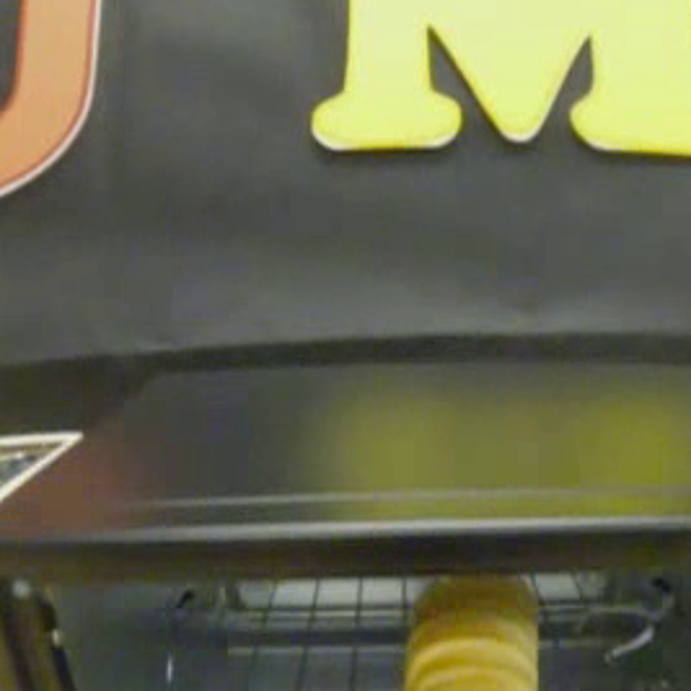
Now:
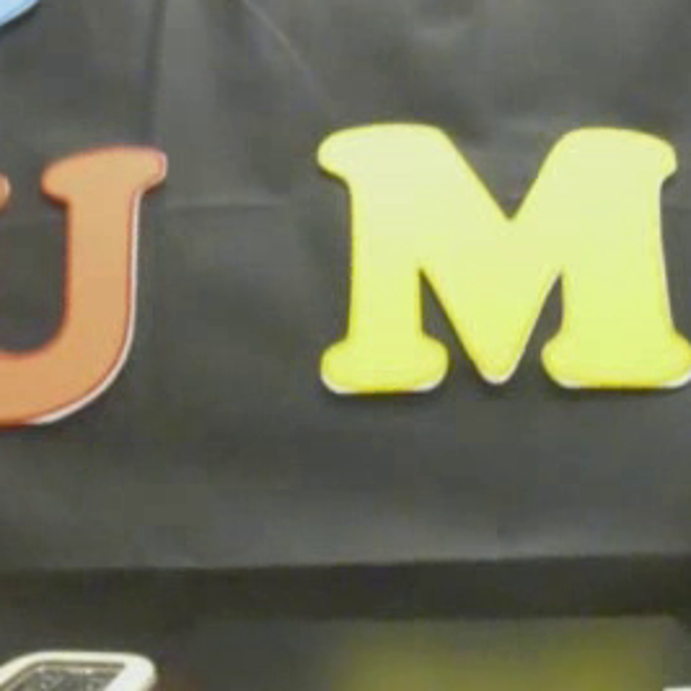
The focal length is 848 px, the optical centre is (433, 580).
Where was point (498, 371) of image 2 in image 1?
[520, 129]
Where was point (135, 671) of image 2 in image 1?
[67, 443]
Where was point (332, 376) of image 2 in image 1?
[326, 131]
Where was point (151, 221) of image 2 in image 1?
out of view
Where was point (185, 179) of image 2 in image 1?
out of view
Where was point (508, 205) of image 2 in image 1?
out of view
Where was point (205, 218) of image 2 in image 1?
out of view
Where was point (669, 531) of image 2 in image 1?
out of view
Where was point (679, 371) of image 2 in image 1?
out of view
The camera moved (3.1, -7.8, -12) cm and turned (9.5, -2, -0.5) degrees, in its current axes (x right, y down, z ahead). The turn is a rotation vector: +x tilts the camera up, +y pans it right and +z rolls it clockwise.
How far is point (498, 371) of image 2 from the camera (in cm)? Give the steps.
Same point in image 1: (520, 129)
Lens distortion: too large to triangulate
Estimated depth ≈ 72.4 cm
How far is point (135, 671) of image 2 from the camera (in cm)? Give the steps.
Same point in image 1: (67, 443)
Lens distortion: too large to triangulate
Estimated depth ≈ 51.9 cm
